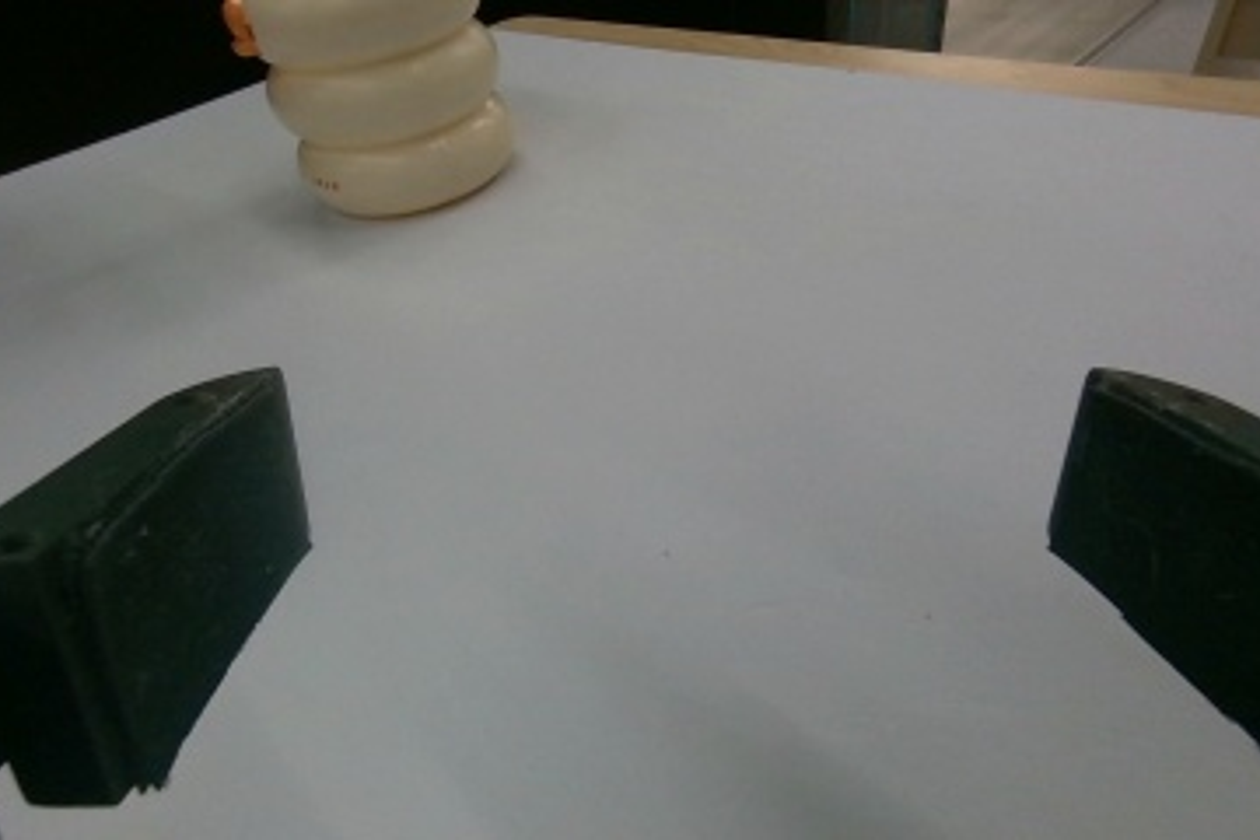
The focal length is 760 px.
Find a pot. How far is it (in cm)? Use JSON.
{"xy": [393, 106], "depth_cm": 30.7}
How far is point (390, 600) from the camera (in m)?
0.183
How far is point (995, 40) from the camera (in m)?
2.436
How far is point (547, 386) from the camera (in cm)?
23.7
